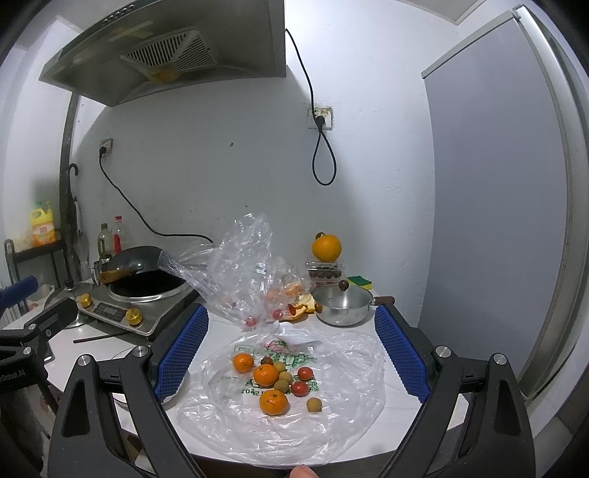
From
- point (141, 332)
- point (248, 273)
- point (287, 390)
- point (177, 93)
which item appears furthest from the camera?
point (177, 93)

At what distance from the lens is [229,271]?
553mm

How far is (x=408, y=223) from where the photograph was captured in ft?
2.789

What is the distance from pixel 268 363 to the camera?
39.4 centimetres

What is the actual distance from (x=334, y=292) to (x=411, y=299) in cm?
53.3

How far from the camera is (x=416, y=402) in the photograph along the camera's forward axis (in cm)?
27.5

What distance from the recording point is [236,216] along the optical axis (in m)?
0.840

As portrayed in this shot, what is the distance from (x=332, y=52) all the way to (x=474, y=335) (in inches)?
45.32

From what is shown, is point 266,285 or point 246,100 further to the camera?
point 246,100

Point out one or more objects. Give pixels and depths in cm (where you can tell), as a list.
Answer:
- flat plastic bag (331, 433)
- tangerine (273, 401): 28.4 cm

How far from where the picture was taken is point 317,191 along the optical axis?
827mm

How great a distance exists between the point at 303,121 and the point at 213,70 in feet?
1.473

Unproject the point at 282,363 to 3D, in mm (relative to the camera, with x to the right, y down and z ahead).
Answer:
(-18, 242, 399)

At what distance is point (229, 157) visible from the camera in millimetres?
802

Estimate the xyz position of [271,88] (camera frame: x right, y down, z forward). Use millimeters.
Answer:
(-80, -607, 753)

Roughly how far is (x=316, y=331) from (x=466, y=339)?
0.433 m

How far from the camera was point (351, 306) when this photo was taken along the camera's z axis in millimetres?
575

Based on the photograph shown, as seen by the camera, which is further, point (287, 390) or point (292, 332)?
point (292, 332)
